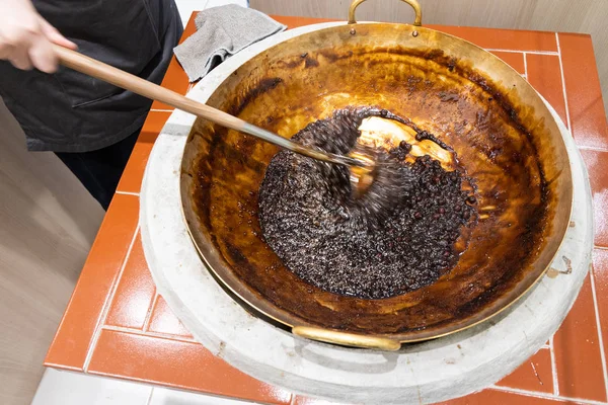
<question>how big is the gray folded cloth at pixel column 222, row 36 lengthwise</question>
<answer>195 mm</answer>
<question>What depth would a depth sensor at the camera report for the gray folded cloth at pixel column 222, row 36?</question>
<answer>1139 mm</answer>
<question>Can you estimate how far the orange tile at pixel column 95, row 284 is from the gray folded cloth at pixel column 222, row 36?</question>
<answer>538 mm</answer>
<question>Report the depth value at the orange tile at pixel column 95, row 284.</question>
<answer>926 mm</answer>
